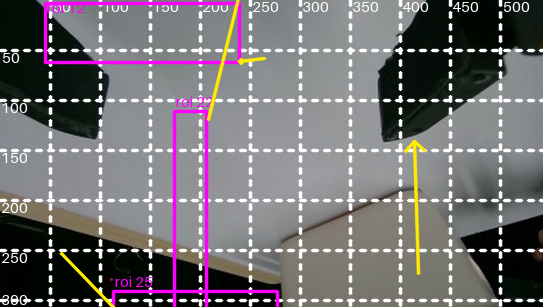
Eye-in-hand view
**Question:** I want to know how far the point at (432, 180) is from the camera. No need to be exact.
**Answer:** 0.36 meters.

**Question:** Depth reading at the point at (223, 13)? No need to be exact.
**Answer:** 0.18 meters.

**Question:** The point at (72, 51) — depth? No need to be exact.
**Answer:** 0.08 meters.

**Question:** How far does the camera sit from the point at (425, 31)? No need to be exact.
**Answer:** 0.07 meters.

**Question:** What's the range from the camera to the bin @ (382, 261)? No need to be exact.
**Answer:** 0.33 meters.

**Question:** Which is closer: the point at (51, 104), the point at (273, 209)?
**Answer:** The point at (51, 104).

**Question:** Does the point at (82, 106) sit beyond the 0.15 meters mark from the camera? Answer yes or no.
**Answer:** No.

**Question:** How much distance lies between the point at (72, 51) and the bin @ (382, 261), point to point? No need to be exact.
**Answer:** 0.35 meters.

